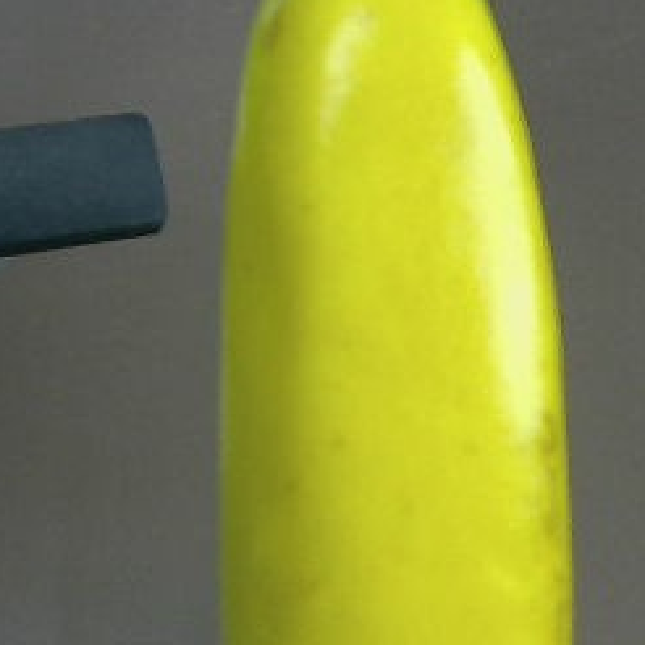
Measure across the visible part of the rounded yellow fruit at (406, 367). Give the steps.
Real size ≈ 3.5 cm
Edge pixels: (224, 367), (559, 367)
Size in the image = 559 - 224 = 335 px
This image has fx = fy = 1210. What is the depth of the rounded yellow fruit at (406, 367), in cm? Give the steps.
Depth = focal length × real size / size in the image = 1210 × 3.5 / 335 = 12.6 cm
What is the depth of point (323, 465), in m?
0.12
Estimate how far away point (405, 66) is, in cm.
12.2
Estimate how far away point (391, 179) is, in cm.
11.9
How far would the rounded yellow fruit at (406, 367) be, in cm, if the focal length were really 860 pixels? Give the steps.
Depth = focal length × real size / size in the image = 860 × 3.5 / 335 = 9.0 cm
